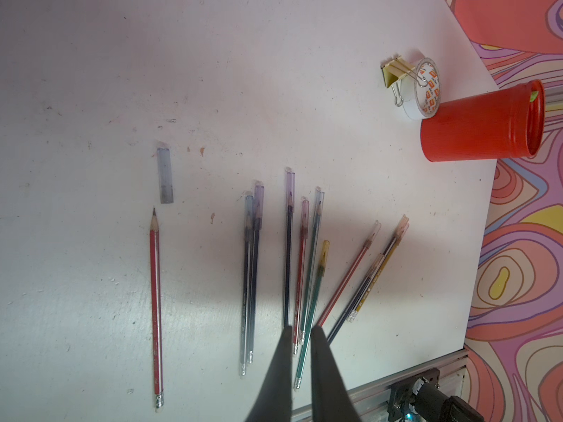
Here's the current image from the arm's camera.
1. Tell me whether the spot at pixel (491, 363) is closer to the camera than the red pencil at pixel (156, 310). True or false?
False
2. Which is nearer to us in this shot, the yellow binder clip at pixel (396, 75) or the spot at pixel (53, 334)?
The spot at pixel (53, 334)
3. Checking: how far is the red cup at pixel (474, 128) from the spot at pixel (471, 234)? No need to be exact.
37 cm
4. What's the distance from my viewpoint to the red cup at pixel (474, 128)? No need to be exact.
36 cm
5. need distance the red pencil at pixel (156, 310) to the slanted pencils at pixel (348, 276)
No need to be exact.
26 cm
